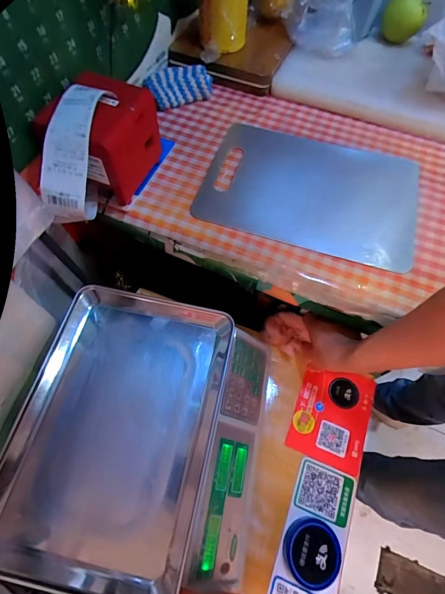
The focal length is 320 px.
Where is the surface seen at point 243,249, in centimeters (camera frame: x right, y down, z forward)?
(3.2, -7.1, 47.6)

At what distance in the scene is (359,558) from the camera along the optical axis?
0.978m

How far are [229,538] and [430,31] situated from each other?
2.690 ft

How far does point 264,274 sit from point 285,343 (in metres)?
0.160

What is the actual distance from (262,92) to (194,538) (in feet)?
2.476

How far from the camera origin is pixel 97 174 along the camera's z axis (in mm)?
451

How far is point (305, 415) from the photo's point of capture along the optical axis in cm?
53.0

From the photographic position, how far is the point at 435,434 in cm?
112.2

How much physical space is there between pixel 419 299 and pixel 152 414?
0.501 meters

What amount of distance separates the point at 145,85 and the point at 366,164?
1.450ft

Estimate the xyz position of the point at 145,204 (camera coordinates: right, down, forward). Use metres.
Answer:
(-0.122, -0.147, 0.513)

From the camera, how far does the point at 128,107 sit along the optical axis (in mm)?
434

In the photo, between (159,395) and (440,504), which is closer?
(440,504)

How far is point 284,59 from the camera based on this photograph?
26.49 inches

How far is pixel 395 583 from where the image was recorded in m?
0.958

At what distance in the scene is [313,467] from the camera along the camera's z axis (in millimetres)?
495

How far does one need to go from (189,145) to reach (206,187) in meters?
0.112

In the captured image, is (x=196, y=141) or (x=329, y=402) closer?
(x=329, y=402)

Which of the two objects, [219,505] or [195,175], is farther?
[195,175]

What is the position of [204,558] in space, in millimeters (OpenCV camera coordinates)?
(-21, 311, 383)

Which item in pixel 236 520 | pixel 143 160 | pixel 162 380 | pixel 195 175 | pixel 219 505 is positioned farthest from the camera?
pixel 162 380

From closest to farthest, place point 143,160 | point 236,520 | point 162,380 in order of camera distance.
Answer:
point 236,520
point 143,160
point 162,380

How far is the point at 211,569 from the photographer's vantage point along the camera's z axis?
0.383m
